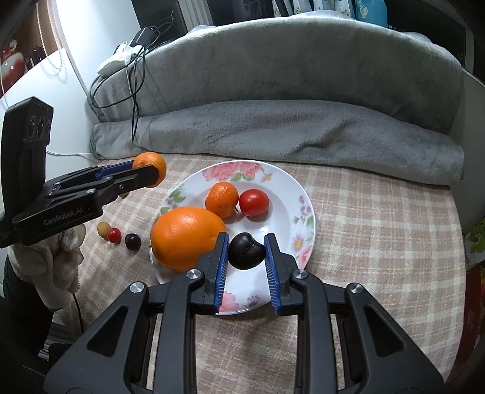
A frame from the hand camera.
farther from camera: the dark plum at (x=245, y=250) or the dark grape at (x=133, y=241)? the dark grape
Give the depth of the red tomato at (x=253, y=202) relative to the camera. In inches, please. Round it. 8 inches
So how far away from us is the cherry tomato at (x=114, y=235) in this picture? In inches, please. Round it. 9 inches
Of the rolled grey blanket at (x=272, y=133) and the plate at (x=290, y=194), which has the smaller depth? the plate
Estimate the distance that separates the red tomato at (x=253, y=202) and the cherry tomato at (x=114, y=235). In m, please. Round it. 0.21 meters
